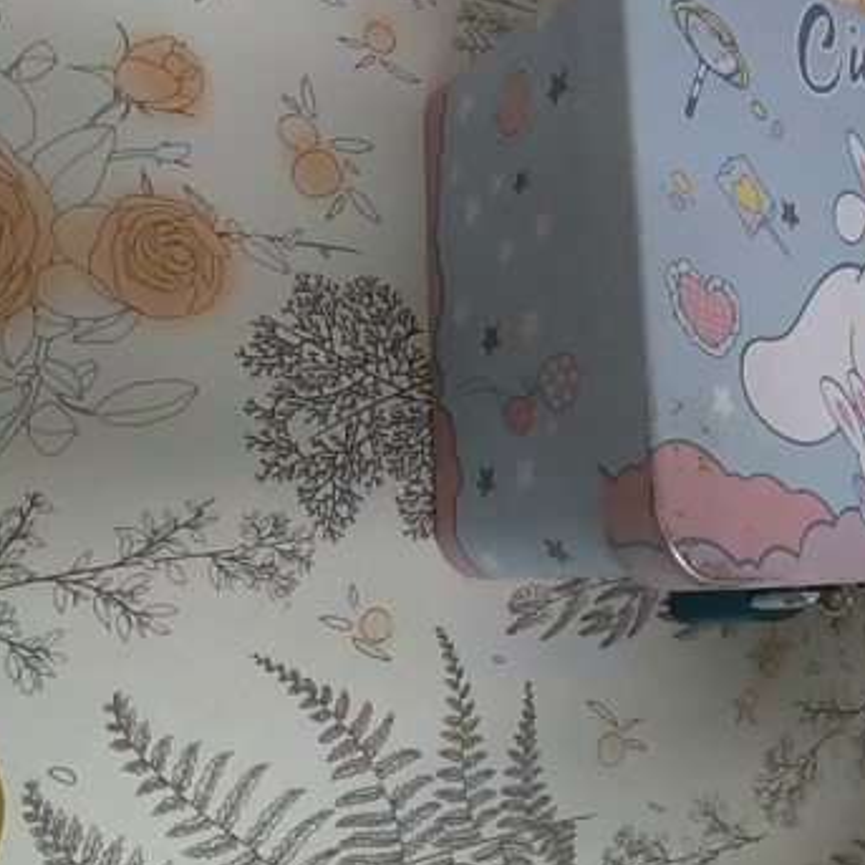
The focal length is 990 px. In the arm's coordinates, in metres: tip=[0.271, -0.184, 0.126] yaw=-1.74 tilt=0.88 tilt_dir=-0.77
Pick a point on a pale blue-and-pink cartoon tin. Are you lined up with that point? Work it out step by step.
Pale blue-and-pink cartoon tin: pixel (767, 321)
Going straight down, the gripper lands at: (140, 700)
Gap right in the picture ≈ 0.092 m
Gap up in the picture ≈ 0.069 m
Picture right, in the arm's axes = (cos(yaw), sin(yaw)) = (cos(-1.74), sin(-1.74)) = (-0.168, -0.986)
Picture up, in the arm's axes = (-sin(yaw), cos(yaw)) = (0.986, -0.168)
Move = gap right × picture right + gap up × picture up = 0.092 × (-0.168, -0.986) + 0.069 × (0.986, -0.168) = (0.053, -0.102) m
New position = tip + move = (0.271, -0.184) + (0.053, -0.102) = (0.324, -0.286) m
Distance to move = √(0.053² + (-0.102)²) = 0.115 m
Lined up (within 0.02 m)? 0.115 ≥ 0.02, so no
